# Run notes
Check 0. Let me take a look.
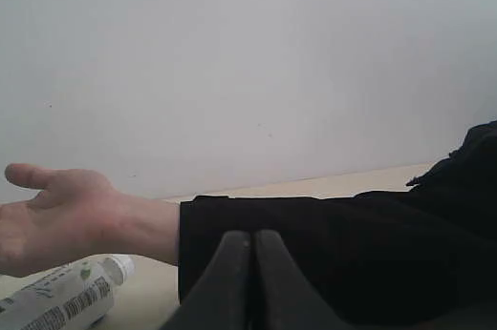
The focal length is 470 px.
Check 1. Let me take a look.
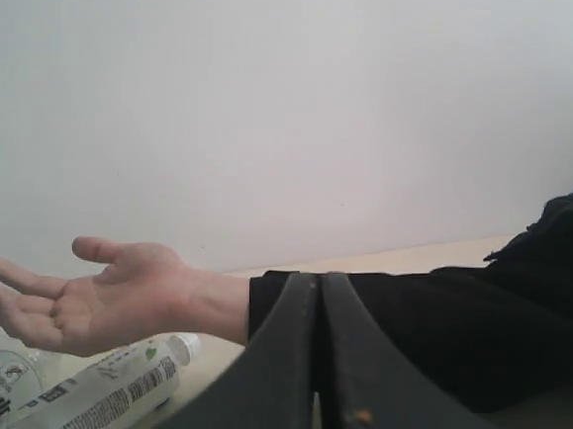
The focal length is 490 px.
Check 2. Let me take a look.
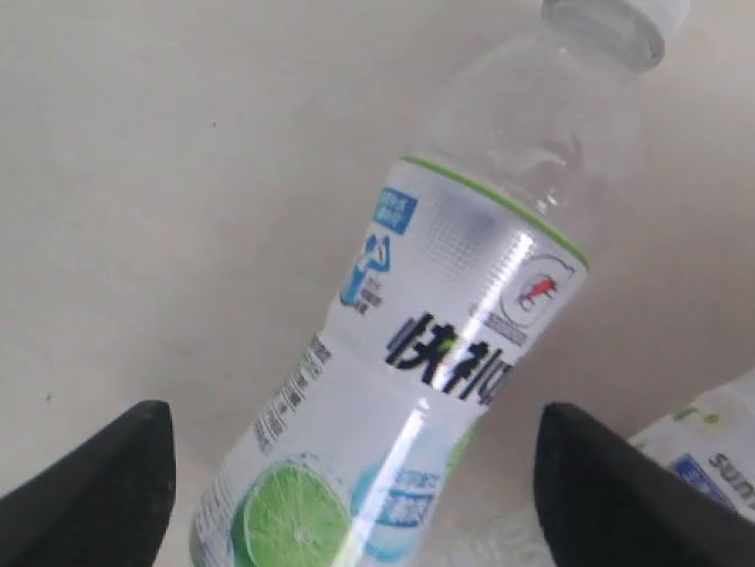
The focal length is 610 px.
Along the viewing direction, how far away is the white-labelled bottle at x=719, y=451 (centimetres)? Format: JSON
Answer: {"value_cm": 16.4}
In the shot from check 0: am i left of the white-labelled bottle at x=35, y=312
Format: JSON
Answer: {"value": false}
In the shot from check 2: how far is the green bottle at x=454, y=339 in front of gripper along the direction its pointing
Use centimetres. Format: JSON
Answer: {"value_cm": 5.7}
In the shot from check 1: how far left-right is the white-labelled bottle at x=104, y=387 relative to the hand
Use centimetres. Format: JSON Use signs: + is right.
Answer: {"right_cm": -17.5}
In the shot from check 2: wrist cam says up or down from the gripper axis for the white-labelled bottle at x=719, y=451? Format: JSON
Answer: {"value": "down"}
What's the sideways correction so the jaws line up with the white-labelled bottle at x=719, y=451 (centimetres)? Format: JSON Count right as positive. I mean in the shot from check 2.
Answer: {"right_cm": 9.5}
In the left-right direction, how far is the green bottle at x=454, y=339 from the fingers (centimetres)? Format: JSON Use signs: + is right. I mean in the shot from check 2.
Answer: {"right_cm": 2.8}
